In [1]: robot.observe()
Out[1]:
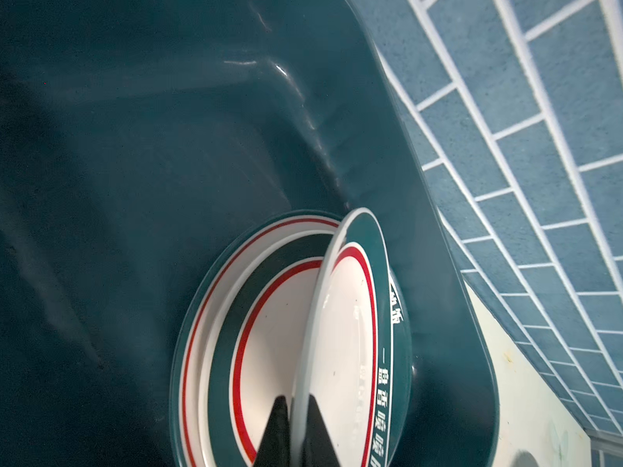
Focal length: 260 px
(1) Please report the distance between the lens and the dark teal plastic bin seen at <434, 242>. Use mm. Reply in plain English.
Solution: Relative to the camera, the dark teal plastic bin seen at <434, 242> sits at a depth of 215 mm.
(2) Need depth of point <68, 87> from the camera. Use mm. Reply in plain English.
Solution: The z-distance from the camera to point <68, 87> is 135 mm.
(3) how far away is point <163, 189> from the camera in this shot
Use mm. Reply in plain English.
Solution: Seen from the camera, point <163, 189> lies at a depth of 156 mm.
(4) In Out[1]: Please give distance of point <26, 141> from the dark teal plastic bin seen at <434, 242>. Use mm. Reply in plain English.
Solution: The distance of point <26, 141> from the dark teal plastic bin seen at <434, 242> is about 259 mm.
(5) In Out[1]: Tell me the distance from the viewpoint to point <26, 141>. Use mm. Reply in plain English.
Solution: Seen from the camera, point <26, 141> lies at a depth of 122 mm.
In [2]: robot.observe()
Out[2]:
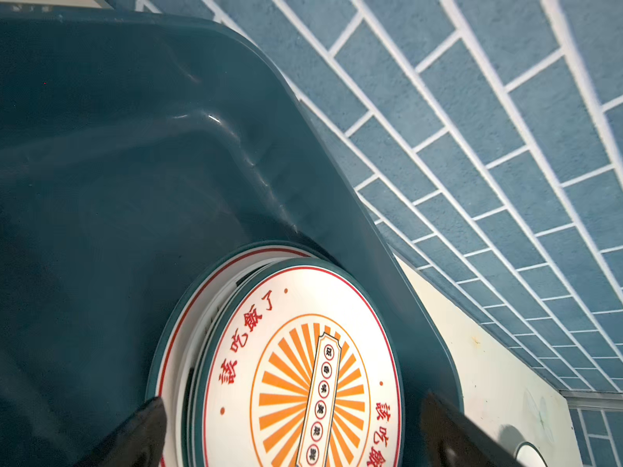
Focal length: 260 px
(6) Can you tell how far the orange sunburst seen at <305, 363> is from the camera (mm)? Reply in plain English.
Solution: From the lens, the orange sunburst seen at <305, 363> is about 188 mm away.
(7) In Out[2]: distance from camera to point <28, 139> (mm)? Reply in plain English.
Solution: In camera coordinates, point <28, 139> has a depth of 145 mm.
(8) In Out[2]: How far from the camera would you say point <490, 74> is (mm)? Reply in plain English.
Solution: Looking through the camera, point <490, 74> is about 232 mm away.
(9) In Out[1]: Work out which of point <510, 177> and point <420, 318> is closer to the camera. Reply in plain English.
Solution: Comparing point <510, 177> with point <420, 318>, the nearer to the camera is point <420, 318>.
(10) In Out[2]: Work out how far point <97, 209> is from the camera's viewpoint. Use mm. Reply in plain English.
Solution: The depth of point <97, 209> is 161 mm.
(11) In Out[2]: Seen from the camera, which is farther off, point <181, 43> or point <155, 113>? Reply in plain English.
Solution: Looking at point <181, 43> and point <155, 113>, the one further back is point <155, 113>.
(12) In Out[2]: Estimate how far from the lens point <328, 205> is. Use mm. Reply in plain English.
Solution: The z-distance from the camera to point <328, 205> is 240 mm.
